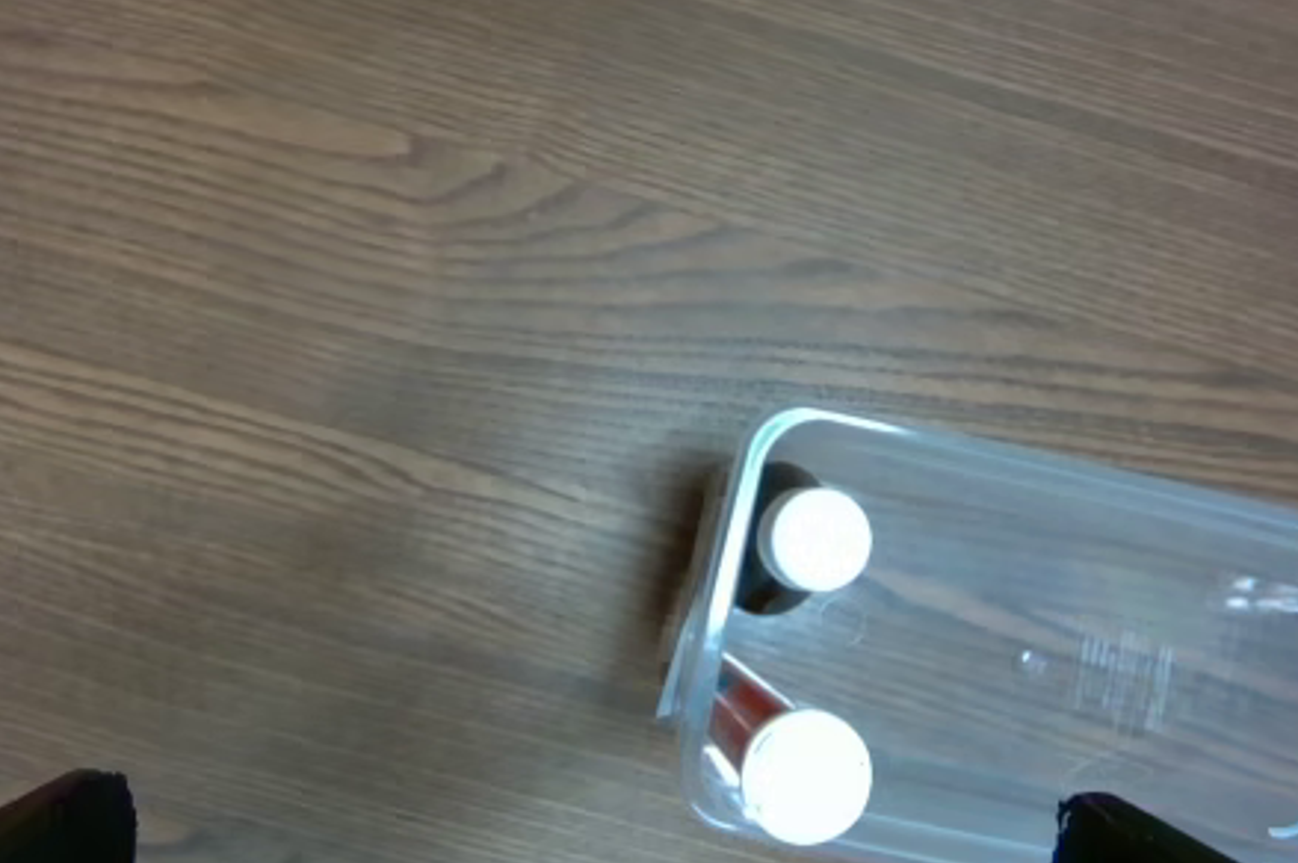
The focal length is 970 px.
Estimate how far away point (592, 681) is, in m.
0.382
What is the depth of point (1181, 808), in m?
0.400
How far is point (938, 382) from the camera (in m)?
0.401
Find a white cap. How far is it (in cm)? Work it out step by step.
Location: (805, 769)
Opposite edges: (805, 710), (805, 843)
Size in the image = 843 - 710 = 133 px
True size ~ 3.4 cm
Depth = focal length * true size / size in the image = 970 * 3.4 / 133 = 24.8 cm
